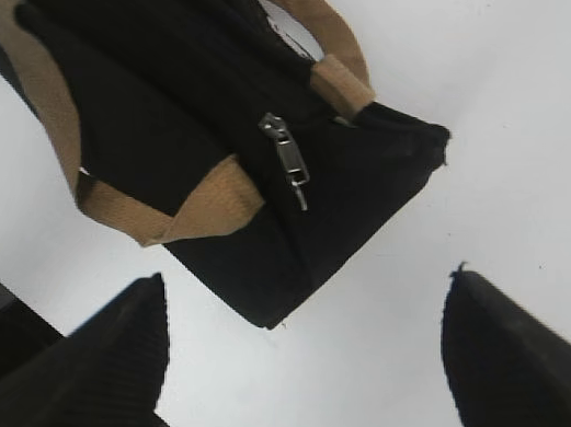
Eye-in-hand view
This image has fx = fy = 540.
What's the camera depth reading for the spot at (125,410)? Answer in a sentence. Along the camera's viewing axis, the spot at (125,410) is 0.099 metres out.
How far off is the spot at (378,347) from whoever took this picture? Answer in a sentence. From where the picture was taken, the spot at (378,347) is about 0.381 metres away.
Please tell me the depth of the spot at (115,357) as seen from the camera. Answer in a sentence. The image puts the spot at (115,357) at a depth of 0.093 metres.
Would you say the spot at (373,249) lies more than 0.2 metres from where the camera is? Yes
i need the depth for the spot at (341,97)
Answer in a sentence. Measured from the camera, the spot at (341,97) is 0.229 metres away.
